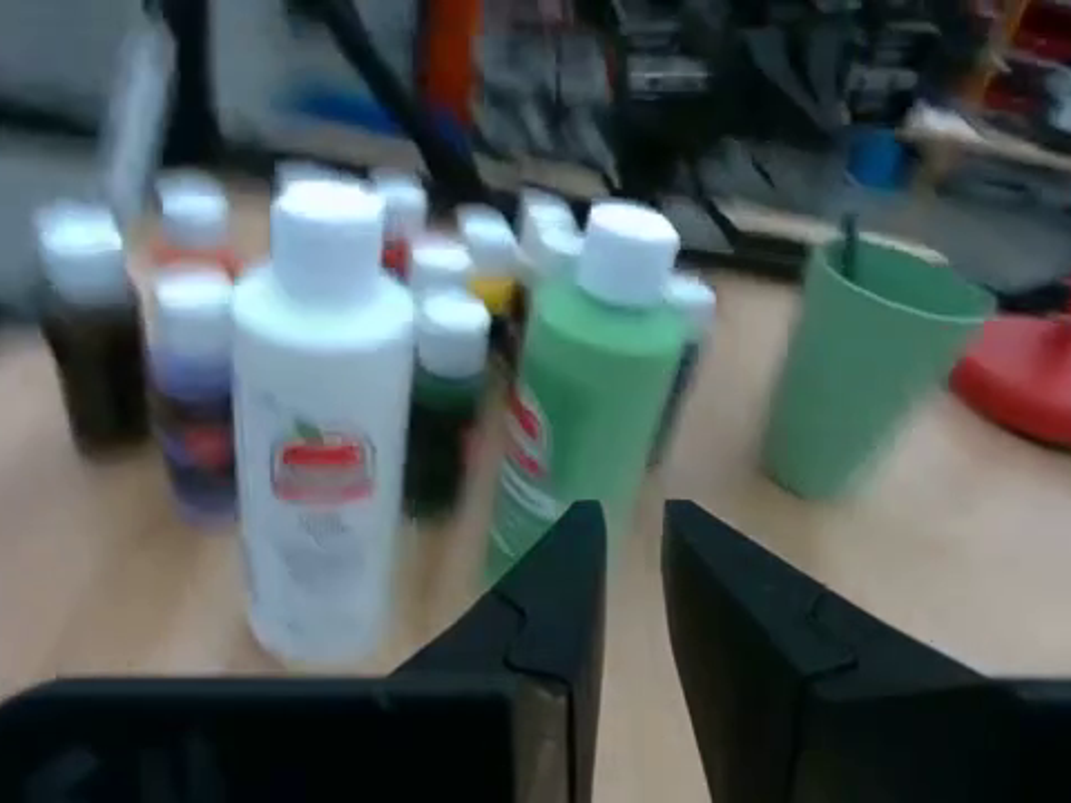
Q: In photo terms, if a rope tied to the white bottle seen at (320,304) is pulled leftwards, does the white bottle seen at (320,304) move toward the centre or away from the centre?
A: away from the centre
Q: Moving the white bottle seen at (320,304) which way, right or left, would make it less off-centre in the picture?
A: right
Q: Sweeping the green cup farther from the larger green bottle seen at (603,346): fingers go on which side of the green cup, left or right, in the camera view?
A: left
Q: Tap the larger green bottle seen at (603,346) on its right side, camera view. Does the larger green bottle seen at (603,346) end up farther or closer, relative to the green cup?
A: farther
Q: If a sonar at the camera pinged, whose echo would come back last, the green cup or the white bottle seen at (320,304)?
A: the green cup
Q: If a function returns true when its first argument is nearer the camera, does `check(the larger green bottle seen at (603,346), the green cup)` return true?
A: yes
